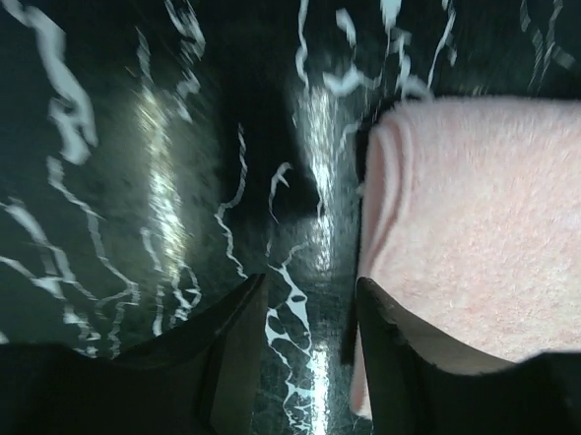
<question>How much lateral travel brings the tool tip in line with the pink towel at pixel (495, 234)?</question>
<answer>9.3 cm to the right</answer>
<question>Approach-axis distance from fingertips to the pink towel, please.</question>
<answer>4.7 cm</answer>
